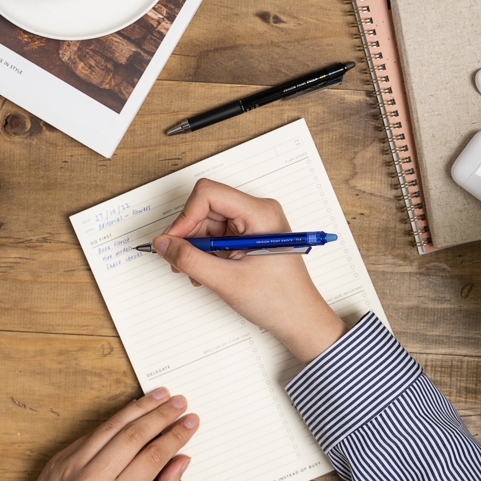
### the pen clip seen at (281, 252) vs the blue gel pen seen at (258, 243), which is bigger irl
The blue gel pen.

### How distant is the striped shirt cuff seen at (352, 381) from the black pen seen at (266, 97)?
21.7 cm.

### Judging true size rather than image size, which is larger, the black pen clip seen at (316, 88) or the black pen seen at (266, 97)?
The black pen.

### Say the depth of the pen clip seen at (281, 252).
44.3 cm.

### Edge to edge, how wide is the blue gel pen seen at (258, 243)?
1.2 cm.

